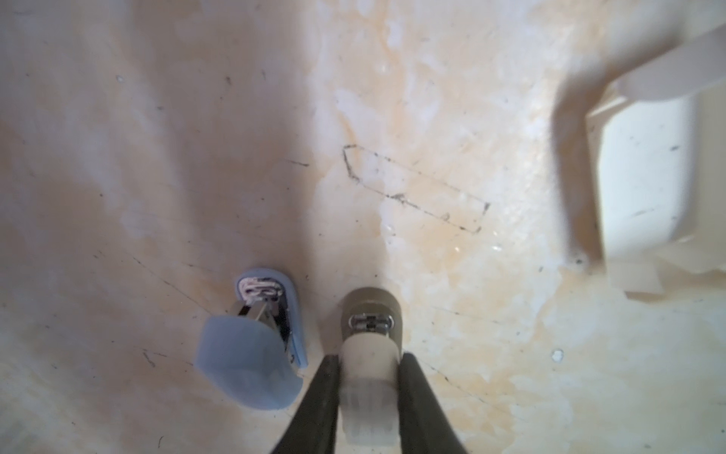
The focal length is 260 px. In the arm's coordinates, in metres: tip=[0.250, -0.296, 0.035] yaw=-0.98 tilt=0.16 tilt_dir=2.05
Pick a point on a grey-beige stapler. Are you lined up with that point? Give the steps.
Grey-beige stapler: at (369, 314)
Spot straight below the gripper: (366, 371)
Error right in the picture ~ -0.002 m
Error up in the picture ~ 0.007 m
Picture right, in the arm's axes = (cos(yaw), sin(yaw)) = (cos(-0.98), sin(-0.98)) = (0.557, -0.830)
Picture up, in the arm's axes = (-sin(yaw), cos(yaw)) = (0.830, 0.557)
Move = error right * picture right + error up * picture up = -0.002 * (0.557, -0.830) + 0.007 * (0.830, 0.557) = (0.005, 0.006) m
Target = tip + move = (0.250, -0.296) + (0.005, 0.006) = (0.255, -0.290) m
Length of the move = sqrt(0.005**2 + 0.006**2) = 0.008 m
Lined up (within 0.02 m)? 0.008 < 0.02, so yes
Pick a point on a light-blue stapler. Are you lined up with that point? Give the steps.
Light-blue stapler: at (243, 354)
Spot straight below the gripper: (366, 371)
Error right in the picture ~ -0.043 m
Error up in the picture ~ 0.010 m
Picture right, in the arm's axes = (cos(yaw), sin(yaw)) = (cos(-0.98), sin(-0.98)) = (0.557, -0.830)
Picture up, in the arm's axes = (-sin(yaw), cos(yaw)) = (0.830, 0.557)
Move = error right * picture right + error up * picture up = -0.043 * (0.557, -0.830) + 0.010 * (0.830, 0.557) = (-0.016, 0.041) m
Target = tip + move = (0.250, -0.296) + (-0.016, 0.041) = (0.234, -0.255) m
Length of the move = sqrt((-0.016)**2 + 0.041**2) = 0.044 m
Lined up (within 0.02 m)? 0.044 >= 0.02, so no
